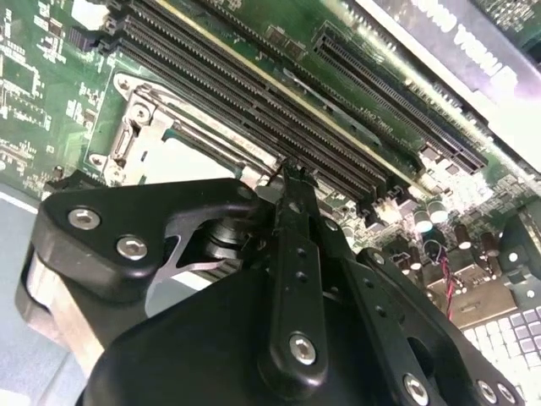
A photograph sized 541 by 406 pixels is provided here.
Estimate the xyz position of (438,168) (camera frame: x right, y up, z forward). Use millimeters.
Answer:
(79, 15, 156)

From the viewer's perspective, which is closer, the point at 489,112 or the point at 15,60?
the point at 489,112

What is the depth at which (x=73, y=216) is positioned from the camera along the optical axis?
70 mm

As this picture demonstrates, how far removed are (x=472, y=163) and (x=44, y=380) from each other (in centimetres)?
23.2

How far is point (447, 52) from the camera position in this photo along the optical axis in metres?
0.060

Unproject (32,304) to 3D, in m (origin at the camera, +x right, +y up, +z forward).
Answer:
(-0.054, -0.024, 0.076)

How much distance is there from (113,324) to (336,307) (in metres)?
0.053

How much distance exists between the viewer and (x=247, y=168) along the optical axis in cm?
16.7

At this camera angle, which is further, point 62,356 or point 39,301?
point 62,356

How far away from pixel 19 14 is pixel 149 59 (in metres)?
0.056

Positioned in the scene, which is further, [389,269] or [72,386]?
[72,386]

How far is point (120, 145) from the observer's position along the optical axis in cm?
16.8

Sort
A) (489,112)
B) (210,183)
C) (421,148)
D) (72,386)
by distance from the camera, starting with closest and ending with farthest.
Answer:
(489,112) → (210,183) → (421,148) → (72,386)

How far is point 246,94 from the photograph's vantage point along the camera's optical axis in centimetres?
14.3

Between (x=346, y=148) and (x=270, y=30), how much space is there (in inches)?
2.37

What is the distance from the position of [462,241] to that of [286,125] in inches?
4.30

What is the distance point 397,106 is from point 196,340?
0.112 metres

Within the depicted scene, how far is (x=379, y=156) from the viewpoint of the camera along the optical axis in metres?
0.145

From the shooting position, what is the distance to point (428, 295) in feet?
0.637

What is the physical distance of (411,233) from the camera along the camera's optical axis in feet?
0.618

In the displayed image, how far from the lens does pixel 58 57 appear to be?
14.7cm

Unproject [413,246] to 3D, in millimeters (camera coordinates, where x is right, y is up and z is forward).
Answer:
(83, -26, 193)

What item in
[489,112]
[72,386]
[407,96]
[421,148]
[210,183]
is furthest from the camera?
[72,386]
